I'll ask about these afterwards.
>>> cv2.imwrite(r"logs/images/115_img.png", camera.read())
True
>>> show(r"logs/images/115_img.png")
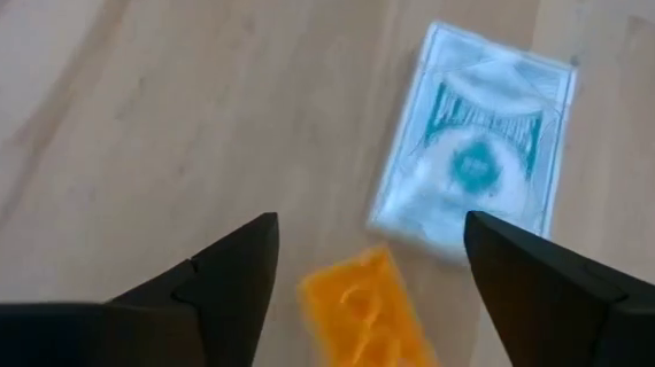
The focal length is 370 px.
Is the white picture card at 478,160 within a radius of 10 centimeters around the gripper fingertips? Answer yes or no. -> Yes.
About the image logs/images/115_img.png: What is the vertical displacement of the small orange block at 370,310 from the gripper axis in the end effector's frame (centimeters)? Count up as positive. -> -3.1
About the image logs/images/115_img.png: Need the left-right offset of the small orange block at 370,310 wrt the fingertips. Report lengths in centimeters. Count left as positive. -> -0.1
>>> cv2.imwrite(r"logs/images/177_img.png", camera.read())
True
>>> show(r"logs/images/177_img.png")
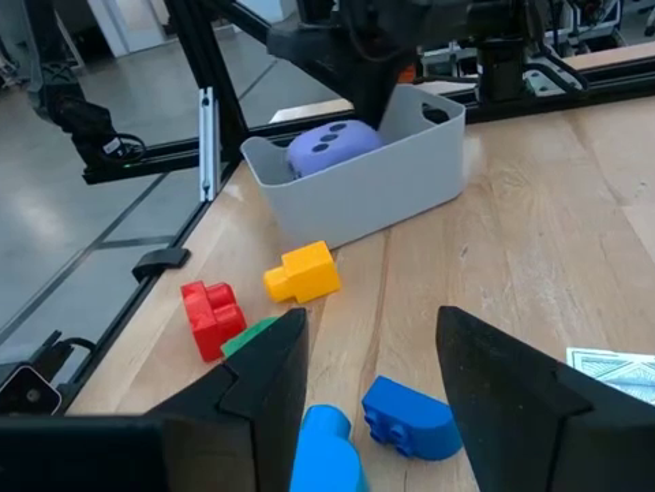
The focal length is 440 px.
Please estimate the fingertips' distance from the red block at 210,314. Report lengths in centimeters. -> 24.0
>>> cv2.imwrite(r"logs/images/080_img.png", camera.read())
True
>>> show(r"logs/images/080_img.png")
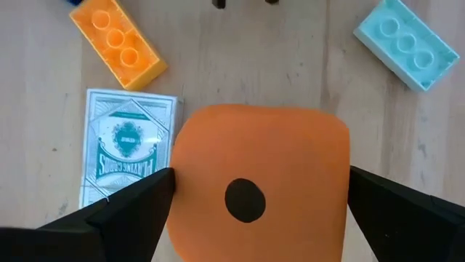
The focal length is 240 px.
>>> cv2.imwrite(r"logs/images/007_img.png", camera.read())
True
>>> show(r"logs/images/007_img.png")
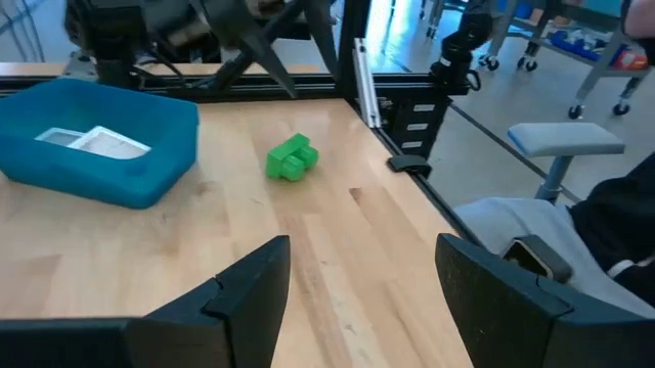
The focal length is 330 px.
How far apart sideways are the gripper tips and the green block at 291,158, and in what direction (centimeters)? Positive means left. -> 5.5
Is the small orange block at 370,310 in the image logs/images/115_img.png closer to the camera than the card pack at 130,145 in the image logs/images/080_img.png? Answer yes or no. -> Yes.
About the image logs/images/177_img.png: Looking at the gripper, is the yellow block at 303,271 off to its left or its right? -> left
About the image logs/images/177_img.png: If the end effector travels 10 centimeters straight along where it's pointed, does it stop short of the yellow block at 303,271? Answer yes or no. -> Yes.
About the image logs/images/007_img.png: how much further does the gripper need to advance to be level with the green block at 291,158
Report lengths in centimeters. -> 27.6
